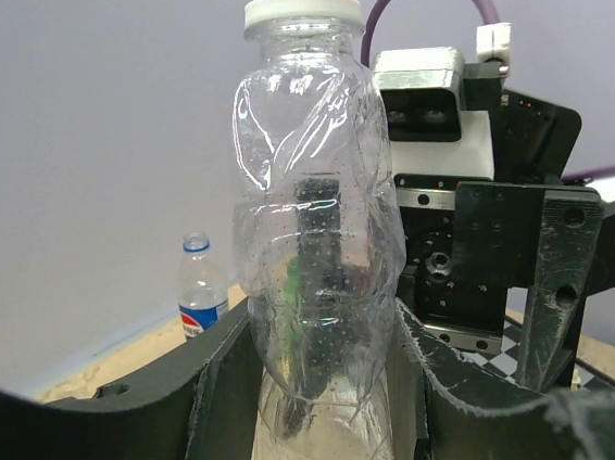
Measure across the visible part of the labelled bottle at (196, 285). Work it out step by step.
True size ~ 5.7 cm
Opposite edges: (178, 285), (226, 285)
Size in the image = 226 - 178 = 48 px
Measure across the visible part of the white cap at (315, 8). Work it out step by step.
True size ~ 2.8 cm
Opposite edges: (245, 10), (359, 8)
Size in the image = sqrt((359 - 245)**2 + (10 - 8)**2) = 114 px
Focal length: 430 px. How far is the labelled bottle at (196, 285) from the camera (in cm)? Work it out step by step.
Depth = focal length * true size / size in the image = 430 * 5.7 / 48 = 51.1 cm
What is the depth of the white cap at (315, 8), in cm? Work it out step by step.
Depth = focal length * true size / size in the image = 430 * 2.8 / 114 = 10.6 cm
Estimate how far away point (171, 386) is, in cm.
7.5
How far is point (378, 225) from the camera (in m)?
0.11
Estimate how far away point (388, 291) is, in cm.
11.3
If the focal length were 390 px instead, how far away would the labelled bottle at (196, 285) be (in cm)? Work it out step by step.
Depth = focal length * true size / size in the image = 390 * 5.7 / 48 = 46.3 cm
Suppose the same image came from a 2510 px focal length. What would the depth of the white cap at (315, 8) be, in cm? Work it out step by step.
Depth = focal length * true size / size in the image = 2510 * 2.8 / 114 = 61.6 cm
